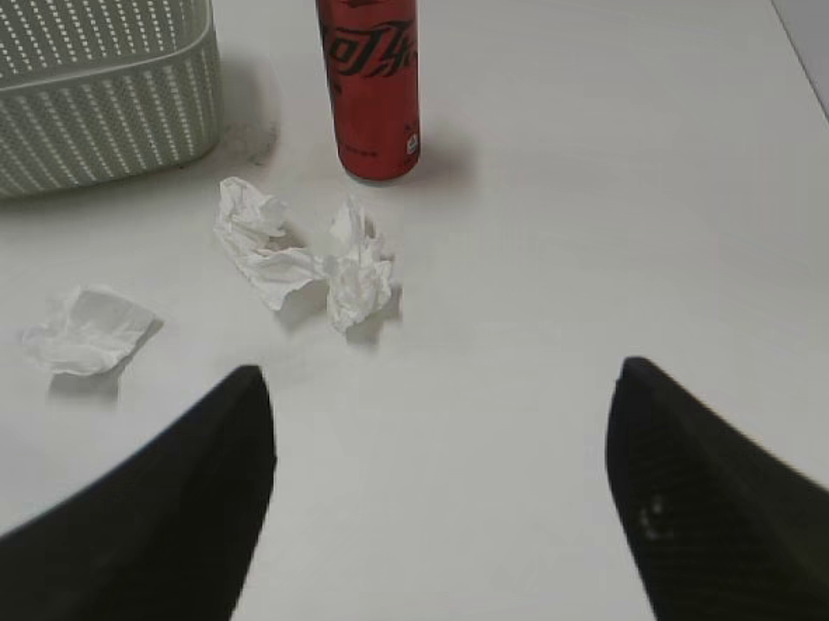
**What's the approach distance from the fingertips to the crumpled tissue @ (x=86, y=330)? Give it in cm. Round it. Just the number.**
24

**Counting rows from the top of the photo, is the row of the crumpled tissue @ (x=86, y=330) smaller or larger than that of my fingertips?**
Smaller.

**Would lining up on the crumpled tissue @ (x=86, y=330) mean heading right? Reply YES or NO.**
NO.

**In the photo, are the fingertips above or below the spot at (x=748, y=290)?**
Below.

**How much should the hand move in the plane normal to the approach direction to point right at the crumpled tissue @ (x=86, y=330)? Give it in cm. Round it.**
left 20 / down 11

